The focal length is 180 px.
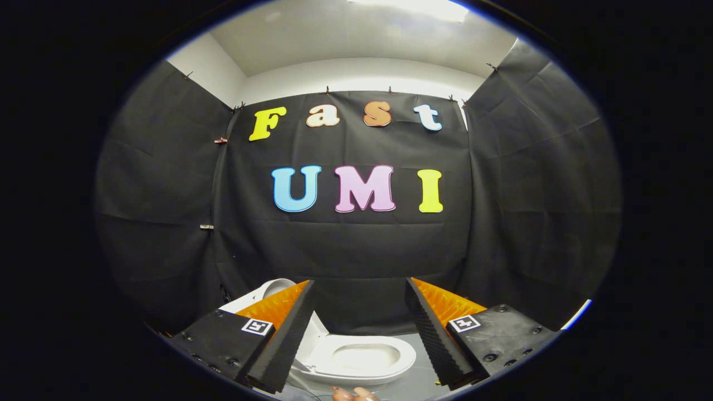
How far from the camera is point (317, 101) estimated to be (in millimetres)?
1283

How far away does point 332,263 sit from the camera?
98.8 cm

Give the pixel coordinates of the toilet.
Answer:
[362, 362]

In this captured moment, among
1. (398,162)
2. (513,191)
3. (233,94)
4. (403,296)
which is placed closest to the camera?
(513,191)

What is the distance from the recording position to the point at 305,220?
1.025 m

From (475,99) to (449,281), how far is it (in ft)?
5.329

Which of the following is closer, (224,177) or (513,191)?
(513,191)

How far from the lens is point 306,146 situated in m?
1.157

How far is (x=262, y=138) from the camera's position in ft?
3.888

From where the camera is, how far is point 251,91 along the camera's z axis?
137.3cm

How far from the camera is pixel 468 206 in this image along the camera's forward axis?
1.077 metres

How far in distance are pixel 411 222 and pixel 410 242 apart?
135mm

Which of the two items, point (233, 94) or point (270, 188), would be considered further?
point (233, 94)

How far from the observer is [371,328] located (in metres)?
0.958

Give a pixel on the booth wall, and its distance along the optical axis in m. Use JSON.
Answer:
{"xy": [356, 250], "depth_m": 1.001}

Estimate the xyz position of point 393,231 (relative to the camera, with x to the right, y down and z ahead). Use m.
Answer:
(0.184, 0.155, 1.028)

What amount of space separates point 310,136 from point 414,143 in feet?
2.421

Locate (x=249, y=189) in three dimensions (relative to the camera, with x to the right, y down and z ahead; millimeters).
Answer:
(-752, -145, 1058)

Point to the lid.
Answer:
(273, 289)

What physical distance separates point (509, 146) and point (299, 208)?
4.472 feet
